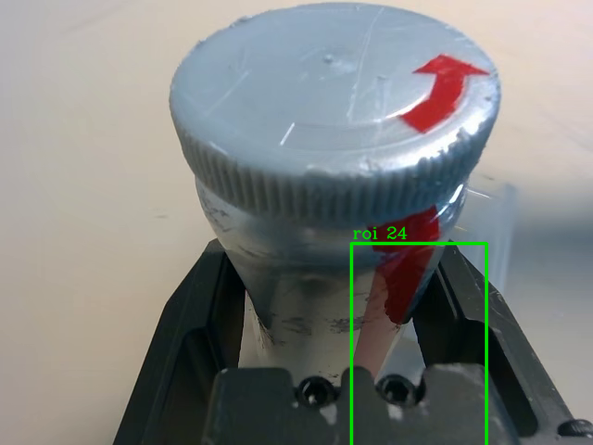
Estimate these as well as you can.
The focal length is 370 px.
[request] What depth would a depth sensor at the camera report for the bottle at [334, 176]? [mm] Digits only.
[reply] 51
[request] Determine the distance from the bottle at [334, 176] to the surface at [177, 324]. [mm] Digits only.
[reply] 50
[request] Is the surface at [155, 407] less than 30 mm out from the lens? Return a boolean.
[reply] False
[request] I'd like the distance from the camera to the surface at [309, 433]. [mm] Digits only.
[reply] 53
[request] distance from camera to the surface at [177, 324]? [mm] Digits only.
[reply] 78
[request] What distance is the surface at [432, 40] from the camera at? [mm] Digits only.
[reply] 68
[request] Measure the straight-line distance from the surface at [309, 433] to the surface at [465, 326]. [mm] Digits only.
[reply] 42
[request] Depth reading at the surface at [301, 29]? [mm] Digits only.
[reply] 72
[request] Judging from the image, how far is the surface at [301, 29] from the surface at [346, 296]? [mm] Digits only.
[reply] 54
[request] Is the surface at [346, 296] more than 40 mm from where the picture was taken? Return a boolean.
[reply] True
